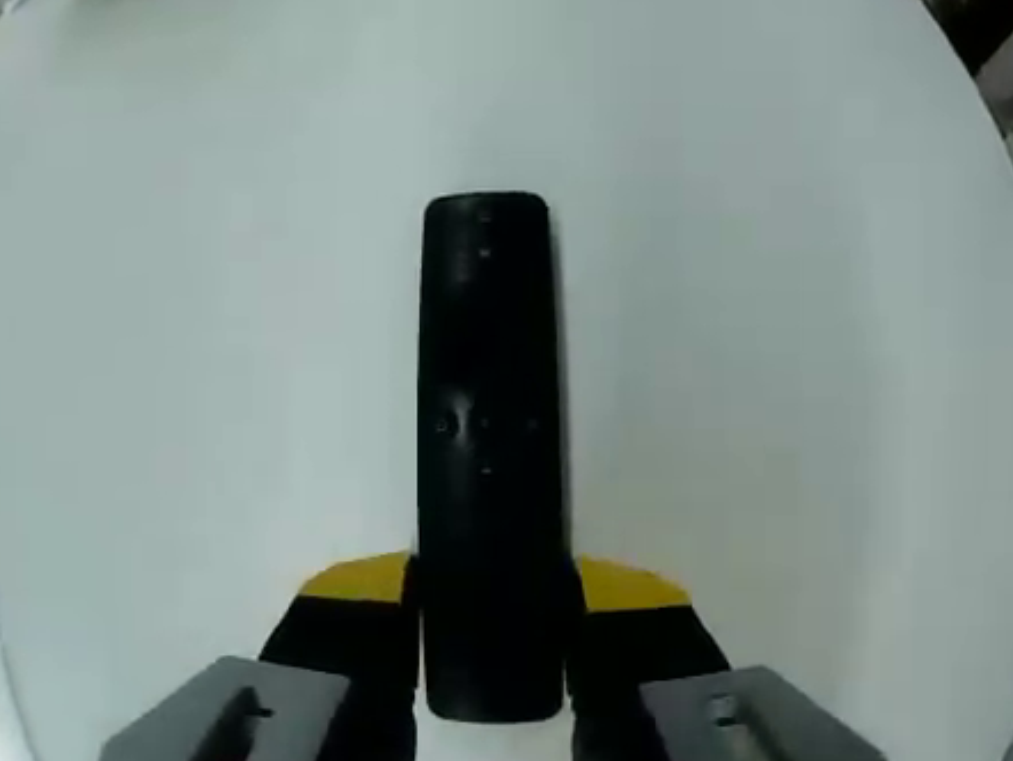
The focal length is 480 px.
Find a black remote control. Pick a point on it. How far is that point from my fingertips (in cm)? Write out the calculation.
Where the fingertips would meet: pixel (487, 501), depth ≈ 12.4 cm
Black remote control: pixel (496, 569), depth ≈ 10.2 cm
Forward = object depth - fingertip depth = 10.2 - 12.4 = -2.2 cm
Right of the fingertips ≈ 0.2 cm
Down from the fingertips ≈ 0.9 cm
Distance = √(forward² + right² + down²) = √((-2.2)² + 0.2² + 0.9²) = 2.4 cm
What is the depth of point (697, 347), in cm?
14.3
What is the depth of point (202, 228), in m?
0.165
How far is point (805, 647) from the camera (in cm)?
11.0
